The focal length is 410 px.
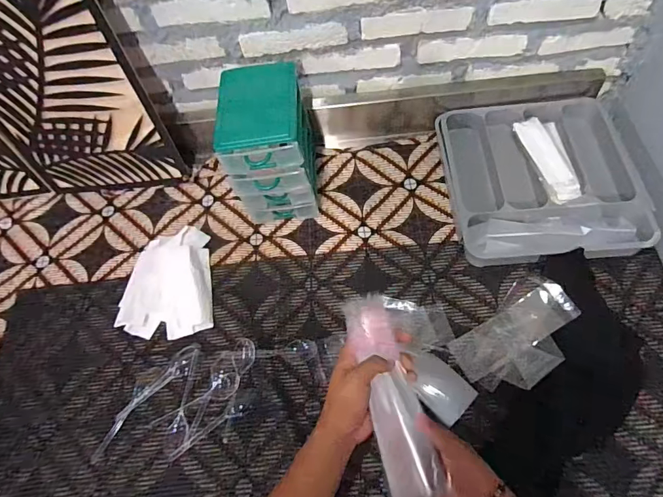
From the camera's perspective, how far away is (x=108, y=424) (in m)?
0.660

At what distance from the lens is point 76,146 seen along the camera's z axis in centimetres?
82.5

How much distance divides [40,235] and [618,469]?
3.533 feet

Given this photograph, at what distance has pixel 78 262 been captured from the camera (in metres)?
0.817

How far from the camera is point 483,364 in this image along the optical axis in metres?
0.621

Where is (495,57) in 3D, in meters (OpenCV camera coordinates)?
(0.318, -0.367, 0.766)

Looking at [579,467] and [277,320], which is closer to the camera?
[579,467]

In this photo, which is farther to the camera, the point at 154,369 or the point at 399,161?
the point at 399,161

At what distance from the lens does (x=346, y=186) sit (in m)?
0.834

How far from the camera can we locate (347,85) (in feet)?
2.731

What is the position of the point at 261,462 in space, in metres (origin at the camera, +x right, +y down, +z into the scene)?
(-0.101, 0.314, 0.611)

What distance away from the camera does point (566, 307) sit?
24.27 inches

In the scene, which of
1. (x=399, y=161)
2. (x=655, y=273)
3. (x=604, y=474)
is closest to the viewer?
(x=604, y=474)

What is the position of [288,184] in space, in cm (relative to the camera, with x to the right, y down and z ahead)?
(-7.2, -11.3, 72.4)

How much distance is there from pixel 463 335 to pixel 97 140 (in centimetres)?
76.0

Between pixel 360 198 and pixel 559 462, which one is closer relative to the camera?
pixel 559 462

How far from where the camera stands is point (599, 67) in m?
0.766

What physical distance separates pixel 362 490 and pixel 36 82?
2.724 feet

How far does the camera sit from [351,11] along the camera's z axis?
685 mm

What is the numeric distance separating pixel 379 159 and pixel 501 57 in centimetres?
30.1

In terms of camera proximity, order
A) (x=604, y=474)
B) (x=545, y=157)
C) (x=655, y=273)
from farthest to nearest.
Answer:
(x=545, y=157)
(x=655, y=273)
(x=604, y=474)

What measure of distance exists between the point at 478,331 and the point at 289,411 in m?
0.325

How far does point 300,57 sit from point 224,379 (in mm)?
583
